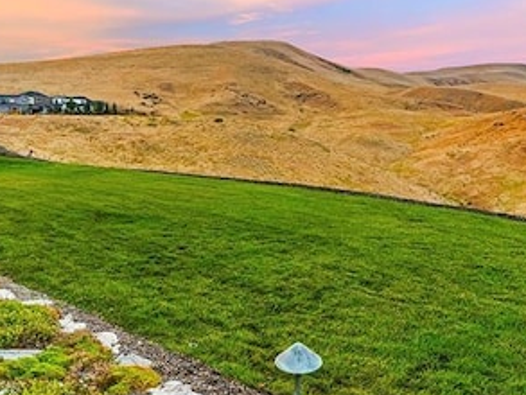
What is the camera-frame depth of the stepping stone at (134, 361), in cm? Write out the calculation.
Opposite edges: (115, 358), (153, 364)
Actual span across the line of sight ≈ 28.3 cm
Apparent span = √((153 − 115)² + (364 − 358)²) = 38 px
Focal length ≈ 560 px
Distance = focal length × actual span / apparent span = 560 × 28.3 / 38 = 417.1 cm
